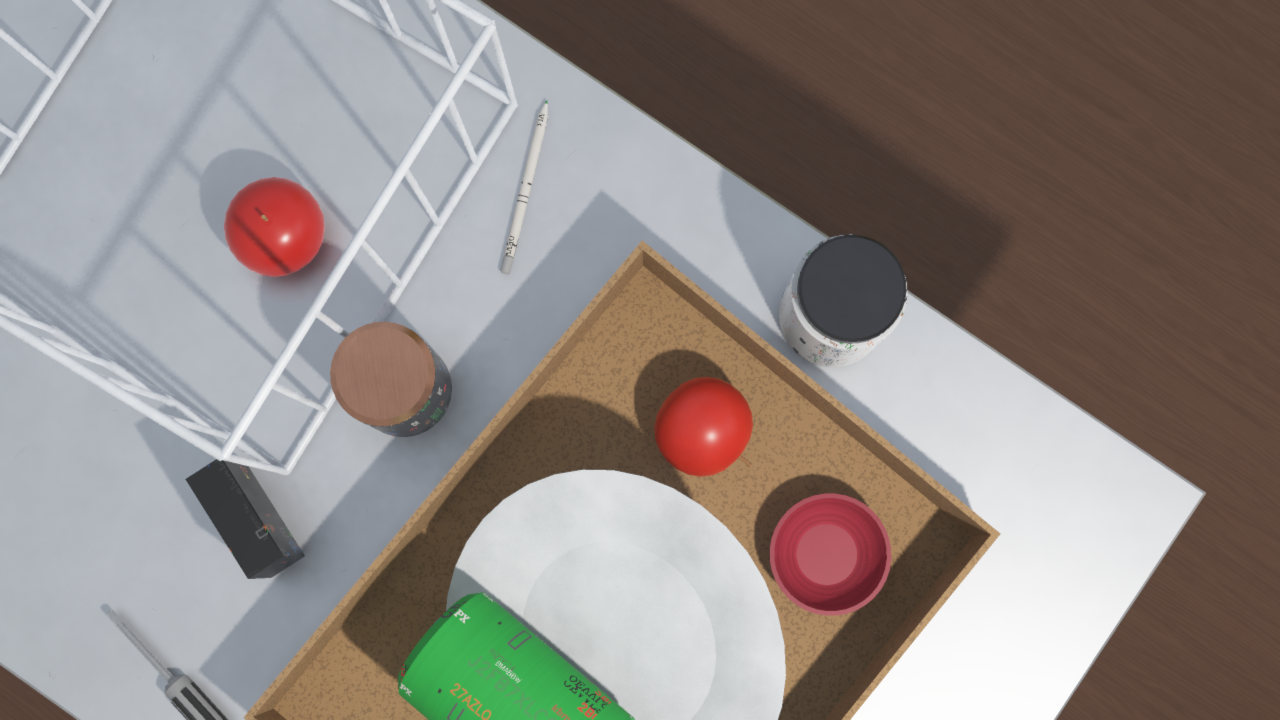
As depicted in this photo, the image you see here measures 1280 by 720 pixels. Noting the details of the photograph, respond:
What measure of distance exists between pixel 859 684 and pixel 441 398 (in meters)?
0.334

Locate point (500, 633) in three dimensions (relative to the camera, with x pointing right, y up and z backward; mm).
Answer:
(-87, -170, -1268)

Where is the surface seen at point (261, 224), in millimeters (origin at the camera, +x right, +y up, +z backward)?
(-250, 90, -1348)

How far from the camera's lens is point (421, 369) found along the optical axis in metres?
1.278

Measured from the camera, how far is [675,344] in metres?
1.399

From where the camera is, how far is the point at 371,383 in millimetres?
1277

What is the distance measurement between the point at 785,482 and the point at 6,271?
21.87 inches

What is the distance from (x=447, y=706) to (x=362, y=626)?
0.476 ft

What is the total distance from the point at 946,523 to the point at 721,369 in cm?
18.5

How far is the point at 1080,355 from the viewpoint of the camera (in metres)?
2.060

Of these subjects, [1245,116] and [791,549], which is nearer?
[791,549]

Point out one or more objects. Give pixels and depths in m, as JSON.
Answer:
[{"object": "bowl", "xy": [830, 554], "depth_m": 1.381}, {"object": "jar", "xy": [842, 300], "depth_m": 1.259}]

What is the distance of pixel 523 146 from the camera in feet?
4.644

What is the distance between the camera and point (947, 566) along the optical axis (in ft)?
4.540

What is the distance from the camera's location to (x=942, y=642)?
138.2 cm

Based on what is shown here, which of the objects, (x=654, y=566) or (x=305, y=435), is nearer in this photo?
(x=654, y=566)

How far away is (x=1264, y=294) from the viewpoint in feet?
6.779

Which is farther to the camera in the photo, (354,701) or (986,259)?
(986,259)
